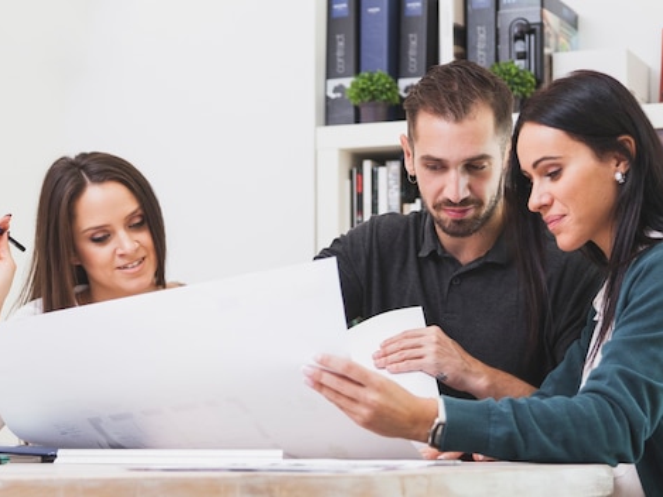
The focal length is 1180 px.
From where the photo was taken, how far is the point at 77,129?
3.39m

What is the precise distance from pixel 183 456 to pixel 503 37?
2.00 metres

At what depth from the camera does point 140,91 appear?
3.30 meters

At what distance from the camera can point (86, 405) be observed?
4.49 feet

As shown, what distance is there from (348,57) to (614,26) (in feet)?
2.44

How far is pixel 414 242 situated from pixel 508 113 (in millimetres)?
283

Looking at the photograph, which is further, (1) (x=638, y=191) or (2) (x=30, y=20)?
(2) (x=30, y=20)

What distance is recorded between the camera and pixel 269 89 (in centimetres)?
313

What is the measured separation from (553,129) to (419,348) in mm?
334

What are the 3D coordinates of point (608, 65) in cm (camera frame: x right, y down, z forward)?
(68, -45, 293)

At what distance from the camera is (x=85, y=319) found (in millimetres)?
1304

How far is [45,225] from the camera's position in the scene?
2.11 metres

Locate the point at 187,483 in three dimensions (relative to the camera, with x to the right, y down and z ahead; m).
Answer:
(-0.12, 0.20, 0.99)

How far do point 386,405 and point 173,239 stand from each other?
2.15 metres

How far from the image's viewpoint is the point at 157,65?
328 cm

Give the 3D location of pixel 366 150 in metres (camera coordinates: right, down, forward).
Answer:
(0.09, -0.26, 3.10)

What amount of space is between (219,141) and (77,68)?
543mm

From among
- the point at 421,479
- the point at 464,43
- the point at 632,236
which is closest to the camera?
the point at 421,479

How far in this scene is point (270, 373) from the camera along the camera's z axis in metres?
1.22

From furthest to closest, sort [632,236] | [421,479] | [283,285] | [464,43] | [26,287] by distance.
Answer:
[464,43] → [26,287] → [632,236] → [283,285] → [421,479]

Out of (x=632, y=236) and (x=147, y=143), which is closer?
(x=632, y=236)

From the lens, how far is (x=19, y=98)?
3287mm

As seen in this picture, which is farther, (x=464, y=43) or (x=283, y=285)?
(x=464, y=43)
